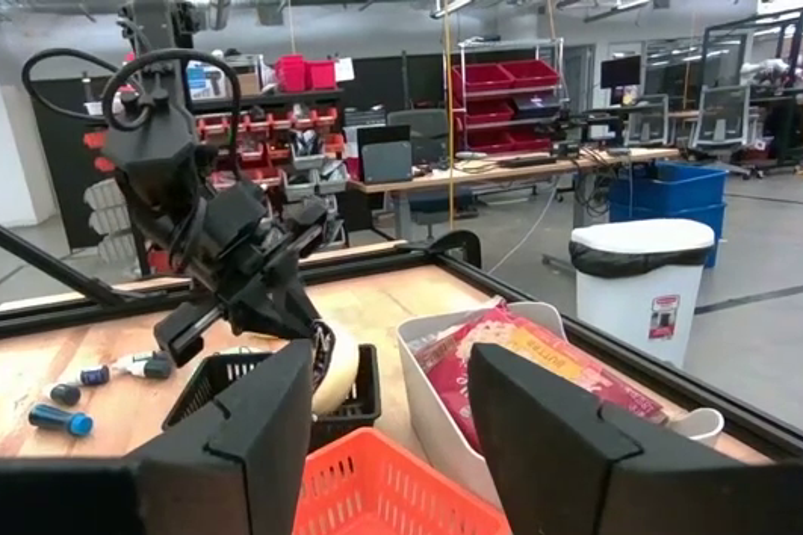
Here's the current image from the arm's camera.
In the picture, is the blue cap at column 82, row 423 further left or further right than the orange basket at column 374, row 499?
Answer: left
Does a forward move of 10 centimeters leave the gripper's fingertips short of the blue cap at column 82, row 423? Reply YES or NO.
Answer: YES
